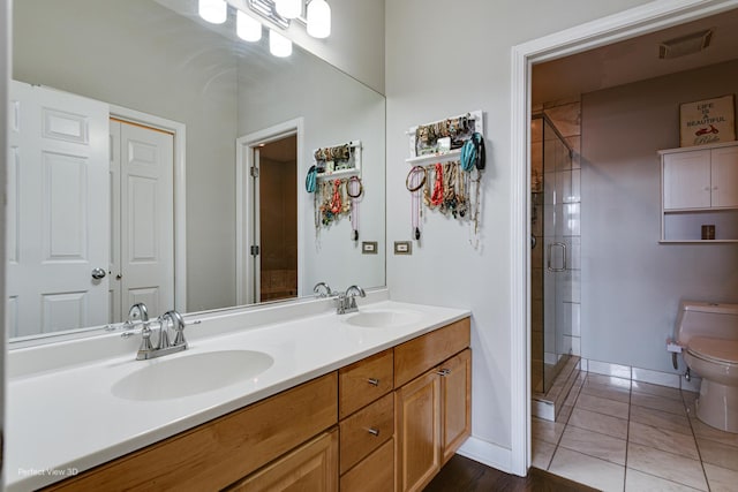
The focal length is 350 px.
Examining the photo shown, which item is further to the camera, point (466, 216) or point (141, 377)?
point (466, 216)

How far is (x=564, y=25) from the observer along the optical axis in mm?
1598

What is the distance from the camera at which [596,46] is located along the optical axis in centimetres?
158

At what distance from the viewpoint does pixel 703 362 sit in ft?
6.89

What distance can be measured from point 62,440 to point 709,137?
3842 millimetres

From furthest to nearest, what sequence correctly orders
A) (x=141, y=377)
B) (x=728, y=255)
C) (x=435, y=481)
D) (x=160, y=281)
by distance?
(x=728, y=255)
(x=435, y=481)
(x=160, y=281)
(x=141, y=377)

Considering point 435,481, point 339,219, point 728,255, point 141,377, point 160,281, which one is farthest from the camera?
point 728,255

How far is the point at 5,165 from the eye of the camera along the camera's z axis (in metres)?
0.34

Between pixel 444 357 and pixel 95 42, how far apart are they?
176 cm

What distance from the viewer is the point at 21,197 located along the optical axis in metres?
0.94

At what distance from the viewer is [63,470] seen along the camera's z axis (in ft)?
1.77

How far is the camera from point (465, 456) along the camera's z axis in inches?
73.0

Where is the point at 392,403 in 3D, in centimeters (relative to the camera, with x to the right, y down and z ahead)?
(9, 59, 129)

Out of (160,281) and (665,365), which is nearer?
(160,281)

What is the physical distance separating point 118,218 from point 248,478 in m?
0.90

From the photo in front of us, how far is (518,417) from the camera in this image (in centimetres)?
170

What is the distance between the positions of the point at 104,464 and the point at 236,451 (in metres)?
0.26

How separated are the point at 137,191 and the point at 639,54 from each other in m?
3.21

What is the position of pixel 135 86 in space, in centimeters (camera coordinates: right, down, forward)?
(-79, -54, 118)

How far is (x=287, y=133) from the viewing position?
1729 mm

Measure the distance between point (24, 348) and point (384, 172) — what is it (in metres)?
1.79

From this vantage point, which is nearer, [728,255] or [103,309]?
[103,309]

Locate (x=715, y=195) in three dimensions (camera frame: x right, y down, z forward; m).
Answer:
(2.50, -0.37, 2.50)
